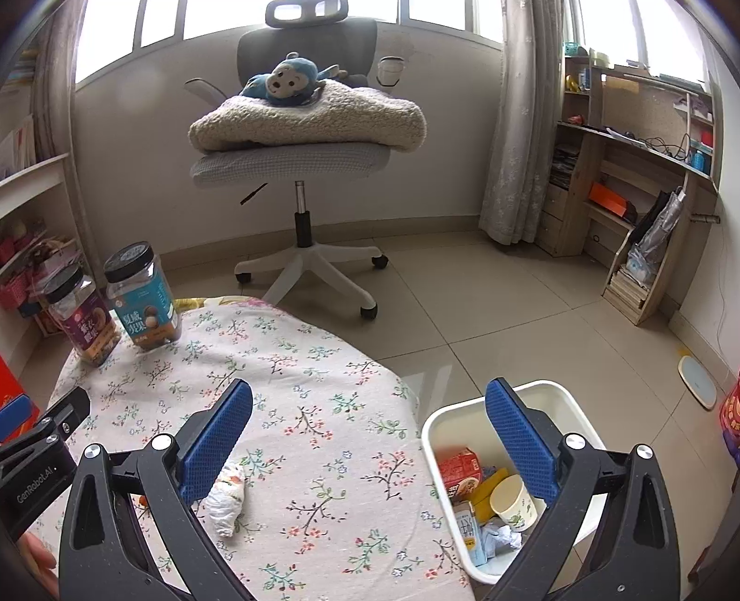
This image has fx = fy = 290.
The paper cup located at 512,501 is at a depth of 32.5 cm.
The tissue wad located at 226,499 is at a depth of 19.2 cm.
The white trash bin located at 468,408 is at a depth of 31.8 cm.
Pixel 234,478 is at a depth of 21.6 cm.
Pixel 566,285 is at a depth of 106.3 cm.
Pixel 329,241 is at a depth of 132.9 cm.
